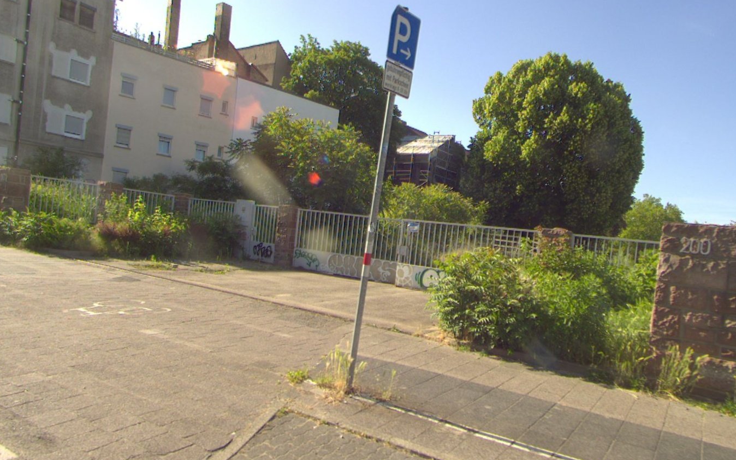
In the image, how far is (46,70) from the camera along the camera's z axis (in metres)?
36.4

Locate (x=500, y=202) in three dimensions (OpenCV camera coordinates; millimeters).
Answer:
(11966, -2364, 48492)

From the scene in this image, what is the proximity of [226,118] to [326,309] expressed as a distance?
4029cm

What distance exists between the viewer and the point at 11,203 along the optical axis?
13723 mm

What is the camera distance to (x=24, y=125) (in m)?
35.6

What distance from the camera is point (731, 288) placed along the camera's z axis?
5444 mm

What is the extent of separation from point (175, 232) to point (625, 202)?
150 feet

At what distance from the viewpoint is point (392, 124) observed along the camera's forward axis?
14.9 ft

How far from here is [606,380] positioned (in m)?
5.99

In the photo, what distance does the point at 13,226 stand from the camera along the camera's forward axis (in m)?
13.4

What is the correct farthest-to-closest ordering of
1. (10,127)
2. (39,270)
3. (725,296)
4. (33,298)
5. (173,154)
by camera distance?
(173,154)
(10,127)
(39,270)
(33,298)
(725,296)

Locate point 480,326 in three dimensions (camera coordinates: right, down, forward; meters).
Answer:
(1.45, 1.19, 6.85)

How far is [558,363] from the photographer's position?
633 cm

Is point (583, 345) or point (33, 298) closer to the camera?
point (583, 345)

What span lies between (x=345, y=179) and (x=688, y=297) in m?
15.1

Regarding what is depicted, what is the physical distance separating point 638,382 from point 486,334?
1.85m

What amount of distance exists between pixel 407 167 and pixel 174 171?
108 feet

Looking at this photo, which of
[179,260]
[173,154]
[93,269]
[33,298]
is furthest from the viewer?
[173,154]

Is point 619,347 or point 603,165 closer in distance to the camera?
point 619,347

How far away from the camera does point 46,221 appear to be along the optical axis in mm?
12860

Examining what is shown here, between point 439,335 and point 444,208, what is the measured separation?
1112 inches

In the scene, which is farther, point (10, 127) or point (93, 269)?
point (10, 127)

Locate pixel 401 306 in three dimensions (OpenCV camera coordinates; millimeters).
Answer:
(630, 1393, 10146)
